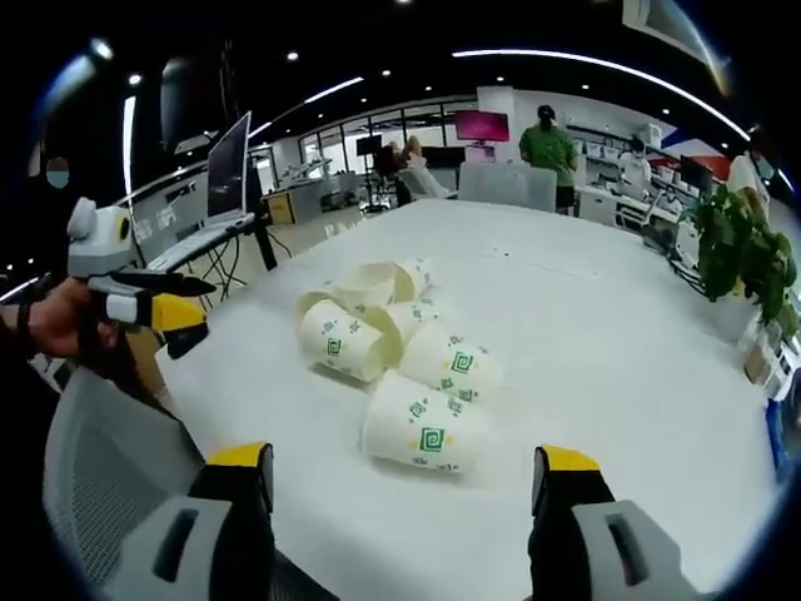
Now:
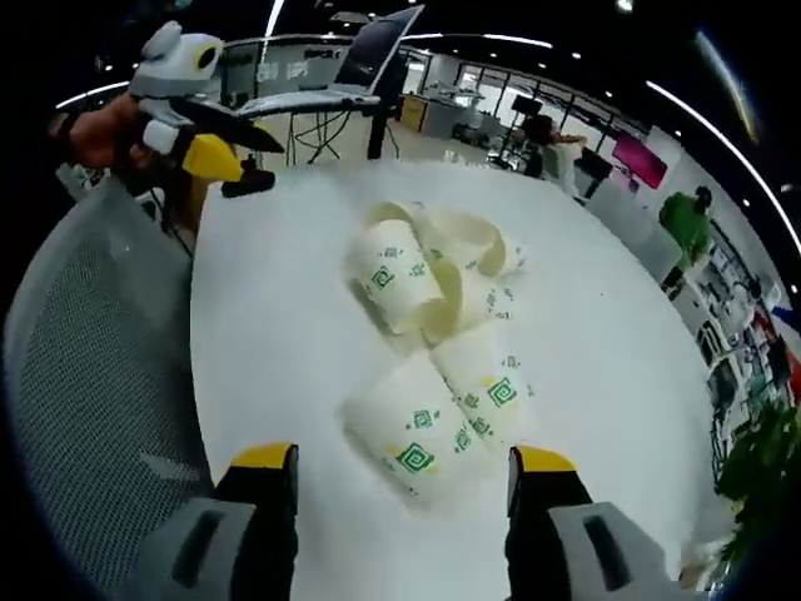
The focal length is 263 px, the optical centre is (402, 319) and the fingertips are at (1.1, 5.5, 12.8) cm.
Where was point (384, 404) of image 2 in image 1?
[383, 414]
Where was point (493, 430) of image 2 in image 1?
[476, 391]
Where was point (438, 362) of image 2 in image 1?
[406, 373]
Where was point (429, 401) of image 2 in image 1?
[413, 395]
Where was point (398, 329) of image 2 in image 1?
[368, 377]
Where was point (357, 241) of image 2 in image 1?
[301, 333]
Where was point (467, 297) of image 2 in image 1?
[399, 322]
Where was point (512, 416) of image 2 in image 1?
[481, 373]
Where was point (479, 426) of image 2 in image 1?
[465, 395]
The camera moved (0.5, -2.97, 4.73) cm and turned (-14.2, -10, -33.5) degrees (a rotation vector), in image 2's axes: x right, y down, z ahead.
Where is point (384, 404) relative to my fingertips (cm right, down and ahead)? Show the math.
In image 1: (383, 414)
Lens distortion: small
Corrected for the turn = (383, 414) rotated by (14.2, 10, 33.5) degrees = (398, 336)
Shift in y = 336 − 404 = -68 px
Pixels from centre = 336 − 319 = 17 px
Depth = (focal length × move down − pixels from centre × move ahead) / shift = (263 × (-2.97) − 17 × 4.73) / (-68) = (-781.11 − 80.41) / (-68) = -861.52 / (-68) = 12.7 cm
Right of the camera = (x − centre x) × depth / focal length = (384 − 402) × 12.7 / 263 = -0.9 cm
Down from the camera = (y − centre y) × depth / focal length = (404 − 319) × 12.7 / 263 = 4.1 cm
From the fingertips = (right, down, depth) − fingertips = (-0.9, 4.1, 12.7) − (1.1, 5.5, 12.8) = (-2.0, -1.4, -0.1) cm
Is that point where the fingertips would close? maybe
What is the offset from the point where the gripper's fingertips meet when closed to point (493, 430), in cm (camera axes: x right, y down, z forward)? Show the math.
In image 1: (476, 391)
Lens distortion: too large to triangulate
Depth ≈ 15.9 cm
Right of the camera ≈ 6.2 cm
Down from the camera ≈ 7.5 cm
From the fingertips = (right, down, depth) − fingertips = (6.2, 7.5, 15.9) − (1.1, 5.5, 12.8) = (5.1, 2.0, 3.1) cm
Is that point where the fingertips would close? no
